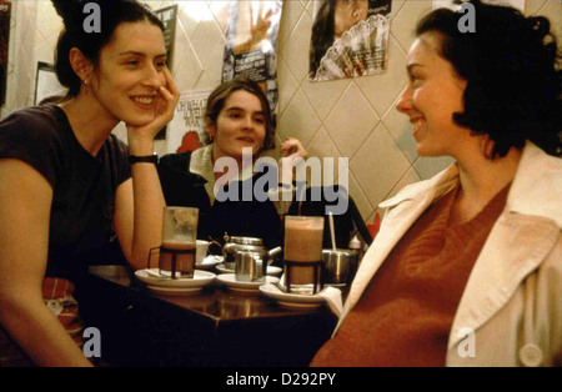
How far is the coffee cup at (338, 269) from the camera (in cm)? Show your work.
Opposite edges: (322, 265), (357, 265)
Actual size: about 10.9 cm
Size in the image = 357 - 322 = 35 px
Focal length: about 460 px
Depth = focal length * actual size / size in the image = 460 * 10.9 / 35 = 143.3 cm
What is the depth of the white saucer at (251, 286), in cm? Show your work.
Opposite edges: (215, 277), (277, 281)
Actual size: about 16.4 cm
Size in the image = sqrt((277 - 215)^2 + (281 - 277)^2) = 62 px
Depth = focal length * actual size / size in the image = 460 * 16.4 / 62 = 121.7 cm
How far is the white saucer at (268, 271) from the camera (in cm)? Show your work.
Opposite edges: (215, 267), (282, 271)
Actual size: about 21.1 cm
Size in the image = sqrt((282 - 215)^2 + (271 - 267)^2) = 67 px
Depth = focal length * actual size / size in the image = 460 * 21.1 / 67 = 144.9 cm
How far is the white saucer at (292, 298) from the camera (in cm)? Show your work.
Opposite edges: (259, 289), (321, 305)
Actual size: about 15.3 cm
Size in the image = sqrt((321 - 259)^2 + (305 - 289)^2) = 64 px
Depth = focal length * actual size / size in the image = 460 * 15.3 / 64 = 110.0 cm
